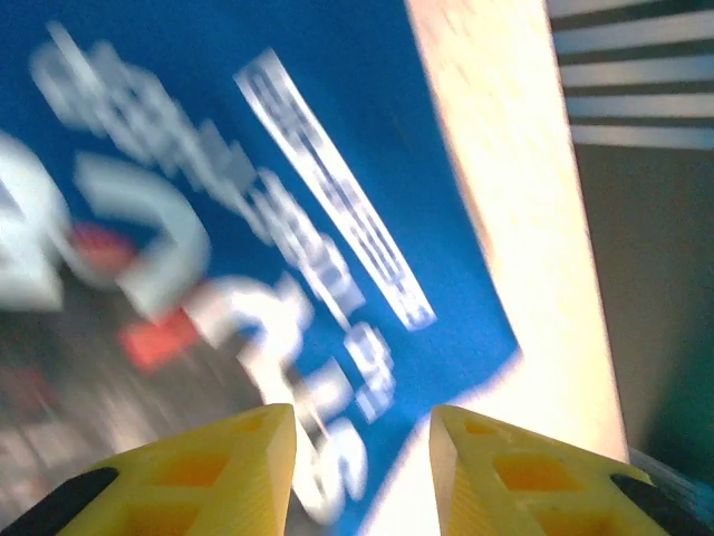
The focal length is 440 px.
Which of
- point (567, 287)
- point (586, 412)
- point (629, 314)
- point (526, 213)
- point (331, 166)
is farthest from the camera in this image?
point (586, 412)

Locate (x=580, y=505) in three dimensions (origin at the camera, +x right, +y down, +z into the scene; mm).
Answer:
(29, 31, 57)

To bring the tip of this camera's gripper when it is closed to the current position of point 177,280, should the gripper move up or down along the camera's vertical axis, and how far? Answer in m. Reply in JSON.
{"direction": "up", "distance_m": 0.030}

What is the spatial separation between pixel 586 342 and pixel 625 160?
0.173 metres

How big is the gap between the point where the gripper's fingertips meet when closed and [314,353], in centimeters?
7.8

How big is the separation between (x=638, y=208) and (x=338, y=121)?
8.14 inches

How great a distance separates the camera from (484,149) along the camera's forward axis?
7.97 inches

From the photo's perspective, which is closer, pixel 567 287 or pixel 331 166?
pixel 331 166

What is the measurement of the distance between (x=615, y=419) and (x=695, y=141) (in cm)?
37.6

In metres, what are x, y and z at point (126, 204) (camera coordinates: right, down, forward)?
(-0.062, -0.017, 0.115)

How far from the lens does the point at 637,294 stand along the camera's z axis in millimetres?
316

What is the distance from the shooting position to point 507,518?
0.053 m

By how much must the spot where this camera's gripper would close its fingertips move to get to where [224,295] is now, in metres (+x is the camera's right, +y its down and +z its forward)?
(-0.044, -0.025, 0.047)

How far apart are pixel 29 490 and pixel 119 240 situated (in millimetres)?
75

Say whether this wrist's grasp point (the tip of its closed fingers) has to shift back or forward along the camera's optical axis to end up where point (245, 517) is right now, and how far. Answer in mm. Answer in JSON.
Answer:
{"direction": "back", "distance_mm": 35}

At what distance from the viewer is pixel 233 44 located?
120 millimetres

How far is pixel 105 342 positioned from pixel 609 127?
25.1 centimetres

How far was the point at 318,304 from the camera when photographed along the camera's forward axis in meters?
0.164

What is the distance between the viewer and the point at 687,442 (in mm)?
441

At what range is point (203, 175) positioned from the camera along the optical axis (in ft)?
0.412

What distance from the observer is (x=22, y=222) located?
4.02 inches

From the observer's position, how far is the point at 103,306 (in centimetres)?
11.9

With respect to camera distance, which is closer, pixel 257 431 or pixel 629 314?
pixel 257 431

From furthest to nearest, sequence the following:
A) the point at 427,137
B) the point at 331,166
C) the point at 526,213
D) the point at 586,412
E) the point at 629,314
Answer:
the point at 586,412, the point at 629,314, the point at 526,213, the point at 427,137, the point at 331,166

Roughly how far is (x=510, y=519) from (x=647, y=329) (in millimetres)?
358

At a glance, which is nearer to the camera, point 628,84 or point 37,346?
point 37,346

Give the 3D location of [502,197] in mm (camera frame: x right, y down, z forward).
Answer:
(75, -36, 223)
